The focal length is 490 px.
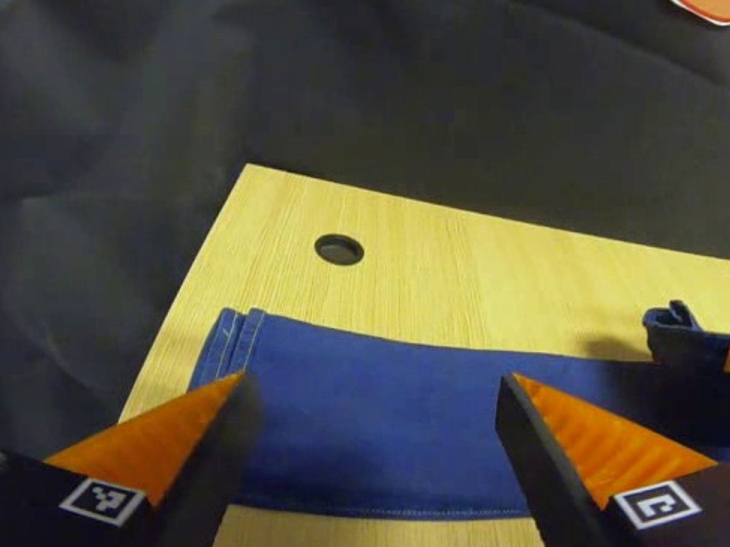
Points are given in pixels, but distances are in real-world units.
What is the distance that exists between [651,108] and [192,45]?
0.572 m

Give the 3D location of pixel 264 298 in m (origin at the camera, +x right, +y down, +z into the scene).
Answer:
(-0.089, 0.028, 0.425)

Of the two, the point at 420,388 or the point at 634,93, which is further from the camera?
the point at 634,93

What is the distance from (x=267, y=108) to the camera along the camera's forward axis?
53.6 centimetres

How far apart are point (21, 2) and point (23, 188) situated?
260 millimetres

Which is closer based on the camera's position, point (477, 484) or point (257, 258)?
point (477, 484)

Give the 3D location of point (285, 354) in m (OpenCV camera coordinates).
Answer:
(-0.061, 0.073, 0.366)

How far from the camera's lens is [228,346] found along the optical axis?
36.0cm

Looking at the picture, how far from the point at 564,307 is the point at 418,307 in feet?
0.570

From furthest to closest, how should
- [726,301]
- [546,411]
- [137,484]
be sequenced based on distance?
[726,301]
[546,411]
[137,484]

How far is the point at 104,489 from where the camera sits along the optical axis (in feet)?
0.271

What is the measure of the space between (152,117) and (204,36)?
0.130 m

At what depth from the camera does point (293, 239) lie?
0.507 meters

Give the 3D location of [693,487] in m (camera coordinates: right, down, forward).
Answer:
(0.068, 0.058, 0.076)

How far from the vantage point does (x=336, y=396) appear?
0.346m

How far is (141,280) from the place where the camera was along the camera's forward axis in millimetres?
648

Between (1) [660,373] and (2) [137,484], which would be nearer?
(2) [137,484]

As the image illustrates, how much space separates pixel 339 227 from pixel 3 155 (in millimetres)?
432

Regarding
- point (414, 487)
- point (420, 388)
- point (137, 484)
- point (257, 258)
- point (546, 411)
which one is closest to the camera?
point (137, 484)

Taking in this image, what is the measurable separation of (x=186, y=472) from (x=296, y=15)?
50.1 cm

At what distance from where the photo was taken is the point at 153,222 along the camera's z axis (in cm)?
60.2

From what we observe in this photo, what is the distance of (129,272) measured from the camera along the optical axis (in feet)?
2.070

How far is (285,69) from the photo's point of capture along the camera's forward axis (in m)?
0.495
